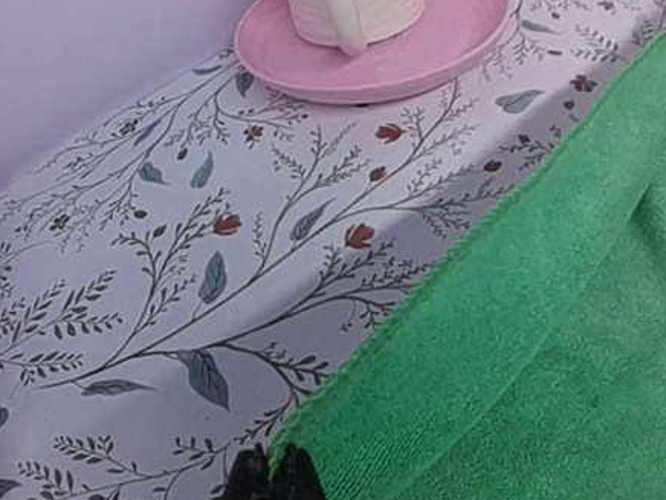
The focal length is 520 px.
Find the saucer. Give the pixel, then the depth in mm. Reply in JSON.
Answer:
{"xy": [460, 16], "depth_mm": 342}

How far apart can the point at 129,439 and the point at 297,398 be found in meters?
0.079

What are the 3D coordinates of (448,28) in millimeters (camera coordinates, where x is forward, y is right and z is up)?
(337, 84, 153)

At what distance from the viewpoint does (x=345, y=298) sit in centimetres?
23.5

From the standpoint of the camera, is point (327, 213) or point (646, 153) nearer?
point (646, 153)

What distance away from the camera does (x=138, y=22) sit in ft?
1.181

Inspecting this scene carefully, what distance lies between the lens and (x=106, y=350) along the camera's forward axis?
24.3cm

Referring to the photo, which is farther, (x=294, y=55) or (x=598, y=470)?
(x=294, y=55)

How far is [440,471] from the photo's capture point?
0.177 meters

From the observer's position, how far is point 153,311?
9.96 inches

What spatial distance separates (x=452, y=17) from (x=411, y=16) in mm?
33

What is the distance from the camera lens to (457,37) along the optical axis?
0.328 m

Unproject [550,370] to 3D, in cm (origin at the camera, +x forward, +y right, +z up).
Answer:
(18.9, 8.5, -4.8)

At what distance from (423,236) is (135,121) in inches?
9.48

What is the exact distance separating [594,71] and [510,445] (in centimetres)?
23.6

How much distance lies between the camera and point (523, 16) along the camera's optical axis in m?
0.340

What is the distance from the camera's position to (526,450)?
175 millimetres

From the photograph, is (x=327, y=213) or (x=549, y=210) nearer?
(x=549, y=210)
